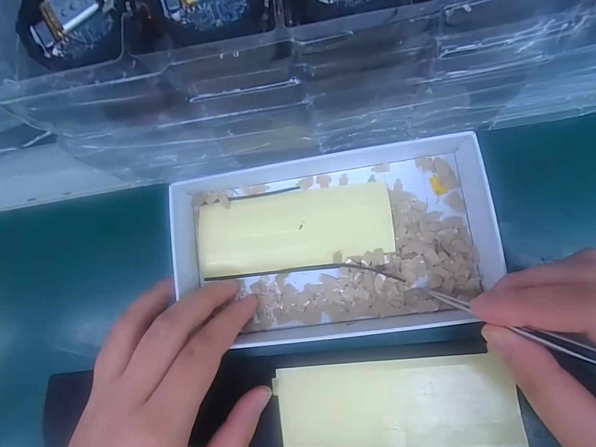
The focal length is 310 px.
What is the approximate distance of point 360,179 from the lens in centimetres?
19.6

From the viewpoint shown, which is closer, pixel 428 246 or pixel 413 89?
pixel 413 89

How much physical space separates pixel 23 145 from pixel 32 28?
0.335 ft

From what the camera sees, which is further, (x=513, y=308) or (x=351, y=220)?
(x=351, y=220)

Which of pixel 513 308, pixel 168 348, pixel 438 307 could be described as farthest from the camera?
pixel 438 307

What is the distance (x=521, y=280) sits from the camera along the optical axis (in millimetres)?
133

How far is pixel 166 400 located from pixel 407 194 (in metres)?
0.168

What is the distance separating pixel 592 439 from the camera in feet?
0.365

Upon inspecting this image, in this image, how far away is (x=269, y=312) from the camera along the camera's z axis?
0.628 feet

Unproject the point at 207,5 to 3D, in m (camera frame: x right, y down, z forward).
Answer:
(-0.036, -0.088, 0.126)

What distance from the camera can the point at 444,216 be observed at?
187 mm

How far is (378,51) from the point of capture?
0.132m

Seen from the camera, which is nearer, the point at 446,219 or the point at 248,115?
the point at 248,115

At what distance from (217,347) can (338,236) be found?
0.297 ft

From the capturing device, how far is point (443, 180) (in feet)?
0.614

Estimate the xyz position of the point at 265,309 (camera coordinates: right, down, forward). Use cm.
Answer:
(-2.0, 5.3, 19.3)

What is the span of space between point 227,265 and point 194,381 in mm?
67

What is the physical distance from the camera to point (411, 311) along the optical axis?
0.181m

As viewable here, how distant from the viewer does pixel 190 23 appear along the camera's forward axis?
0.125 m

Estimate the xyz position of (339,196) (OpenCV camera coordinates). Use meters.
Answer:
(0.026, -0.016, 0.194)

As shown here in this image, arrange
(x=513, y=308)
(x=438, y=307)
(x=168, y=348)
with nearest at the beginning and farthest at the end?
(x=513, y=308) → (x=168, y=348) → (x=438, y=307)

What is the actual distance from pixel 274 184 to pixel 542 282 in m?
0.146
